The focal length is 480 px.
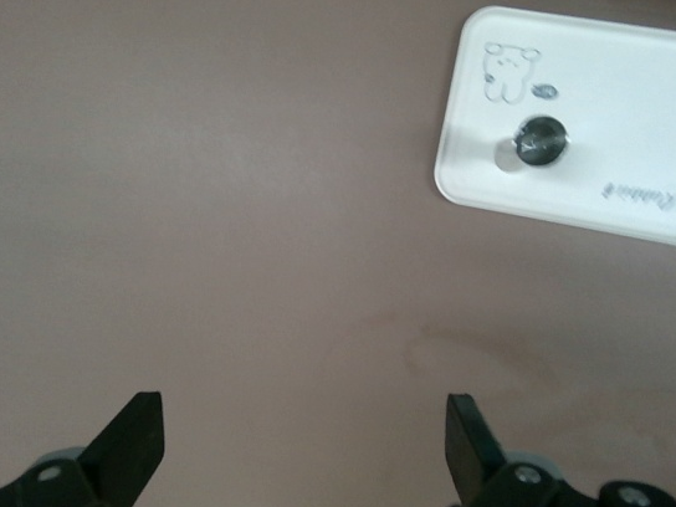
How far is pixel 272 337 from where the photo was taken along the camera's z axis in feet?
1.985

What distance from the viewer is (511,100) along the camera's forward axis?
54.1 centimetres

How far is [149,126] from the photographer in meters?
0.595

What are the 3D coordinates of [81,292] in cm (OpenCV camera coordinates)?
(-33.7, 5.1, 62.8)

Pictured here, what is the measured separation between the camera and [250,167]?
585 millimetres

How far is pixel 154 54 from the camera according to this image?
1.918 ft

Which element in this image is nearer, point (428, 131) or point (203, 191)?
point (428, 131)

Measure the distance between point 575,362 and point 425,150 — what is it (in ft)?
0.994

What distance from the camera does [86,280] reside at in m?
0.626

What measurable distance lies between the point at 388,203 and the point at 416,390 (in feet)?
0.756

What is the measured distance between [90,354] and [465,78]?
587 mm

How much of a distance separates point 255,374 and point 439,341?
233mm

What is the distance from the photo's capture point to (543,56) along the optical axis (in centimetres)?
53.1

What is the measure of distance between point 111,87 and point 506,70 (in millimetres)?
479

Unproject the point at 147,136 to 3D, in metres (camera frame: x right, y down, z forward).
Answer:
(-0.239, -0.147, 0.596)

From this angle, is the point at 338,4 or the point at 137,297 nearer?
the point at 338,4

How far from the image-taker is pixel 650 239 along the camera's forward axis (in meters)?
0.539

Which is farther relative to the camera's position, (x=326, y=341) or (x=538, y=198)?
(x=326, y=341)

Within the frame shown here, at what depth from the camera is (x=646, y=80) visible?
52.1 centimetres

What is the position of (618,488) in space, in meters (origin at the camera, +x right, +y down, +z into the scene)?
(0.058, 0.049, 0.101)

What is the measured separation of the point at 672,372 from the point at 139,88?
28.29 inches
